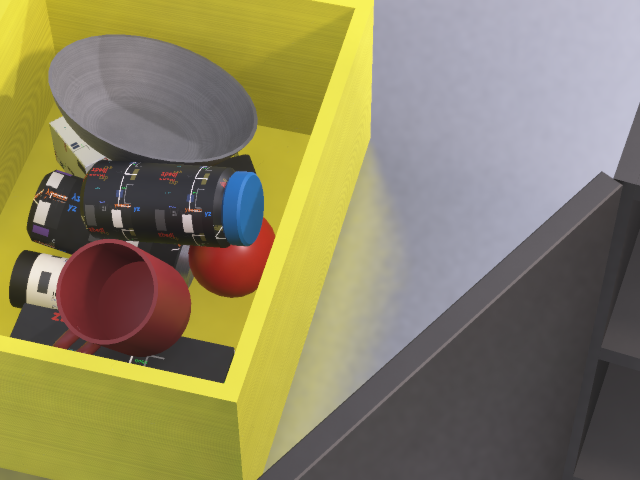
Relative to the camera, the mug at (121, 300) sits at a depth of 1.28 m.
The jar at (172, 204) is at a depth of 1.29 m.
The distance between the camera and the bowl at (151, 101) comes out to 1.46 m.
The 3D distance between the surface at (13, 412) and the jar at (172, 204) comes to 0.19 m.
